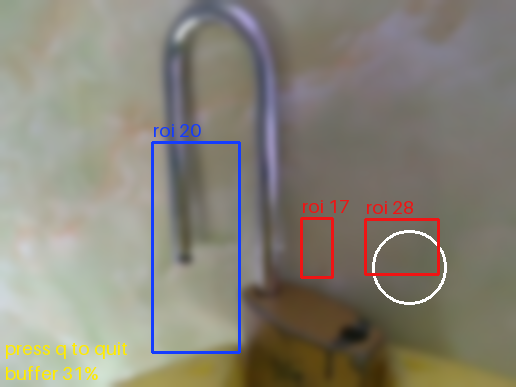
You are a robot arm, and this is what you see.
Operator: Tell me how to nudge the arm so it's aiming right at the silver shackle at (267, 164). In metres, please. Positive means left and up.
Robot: [0.008, 0.040]
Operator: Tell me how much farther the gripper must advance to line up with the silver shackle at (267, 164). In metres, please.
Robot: 0.010
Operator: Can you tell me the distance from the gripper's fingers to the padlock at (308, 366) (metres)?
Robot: 0.016
